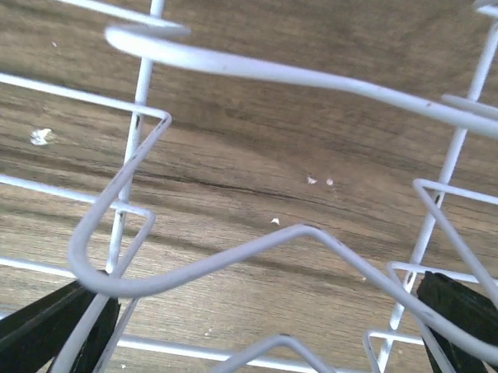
**Question:** How far should the end effector advance along its axis to be level with the rack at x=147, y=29 (inches)? Round it. Return JSON.
**Answer:** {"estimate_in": 3}

**Question:** Should the gripper go up or down in the onboard camera view so it's aimed squarely at the rack? Return JSON.
**Answer:** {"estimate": "up"}

**Question:** Please say if the rack is on the left or right of the tool. Return JSON.
**Answer:** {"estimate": "left"}

